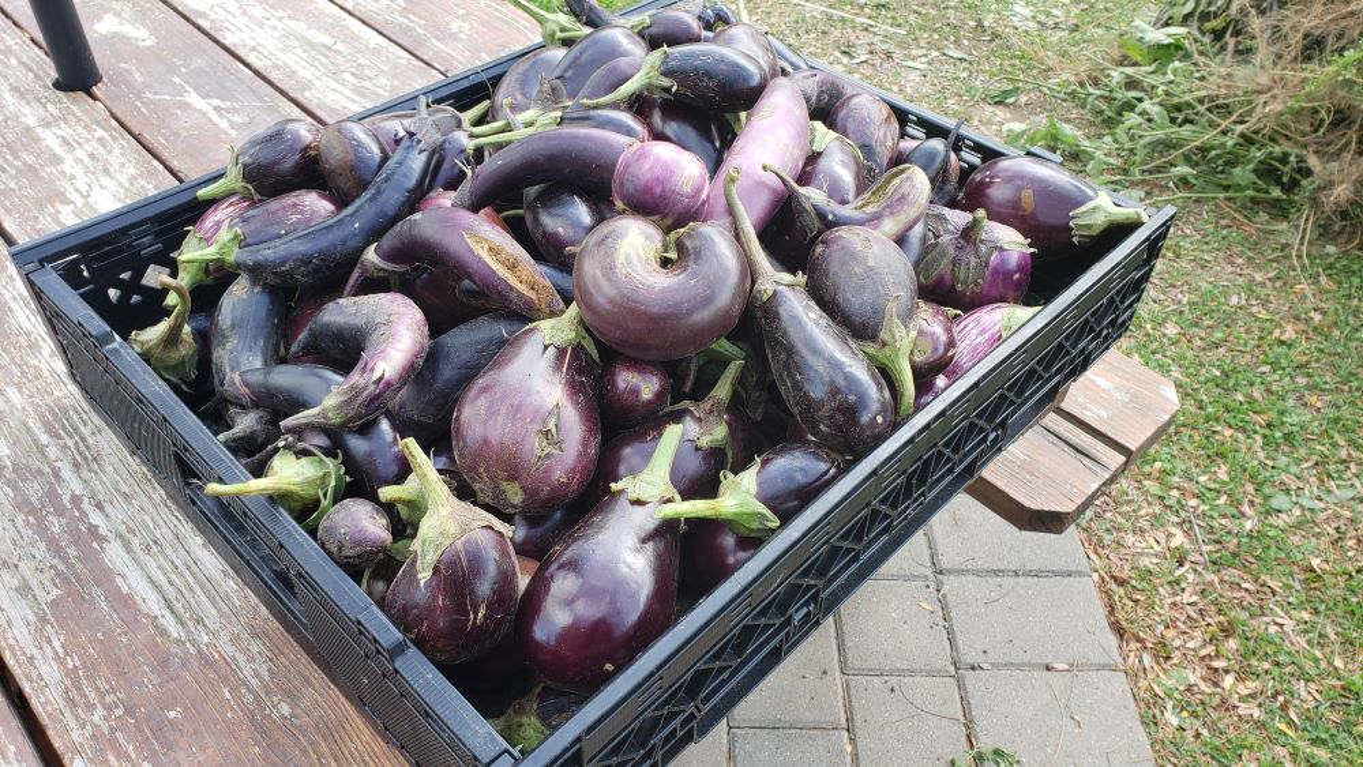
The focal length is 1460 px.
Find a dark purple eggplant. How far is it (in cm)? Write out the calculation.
Pixel: (811, 353)
Opposite edges: (724, 181), (868, 448)
Apparent size = sqrt((868 - 724)^2 + (448 - 181)^2) = 303 px
Physical size: about 19.1 cm
Depth = focal length * physical size / apparent size = 1460 * 19.1 / 303 = 92.0 cm
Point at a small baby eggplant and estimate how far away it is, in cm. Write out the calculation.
Pixel: (454, 575)
Opposite edges: (413, 442), (462, 660)
Apparent size = sqrt((462 - 413)^2 + (660 - 442)^2) = 223 px
Physical size: about 12.6 cm
Depth = focal length * physical size / apparent size = 1460 * 12.6 / 223 = 82.5 cm
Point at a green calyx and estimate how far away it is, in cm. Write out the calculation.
Pixel: (169, 339)
Opposite edges: (168, 277), (171, 382)
Apparent size = sqrt((171 - 168)^2 + (382 - 277)^2) = 105 px
Physical size: about 7.2 cm
Depth = focal length * physical size / apparent size = 1460 * 7.2 / 105 = 100.1 cm
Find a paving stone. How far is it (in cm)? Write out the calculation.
Pixel: (1028, 621)
Opposite edges: (946, 609), (1115, 639)
Apparent size = sqrt((1115 - 946)^2 + (639 - 609)^2) = 172 px
Physical size: about 18.3 cm
Depth = focal length * physical size / apparent size = 1460 * 18.3 / 172 = 155.3 cm
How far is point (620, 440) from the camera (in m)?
0.93
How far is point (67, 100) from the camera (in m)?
1.39
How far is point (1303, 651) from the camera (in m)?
1.58
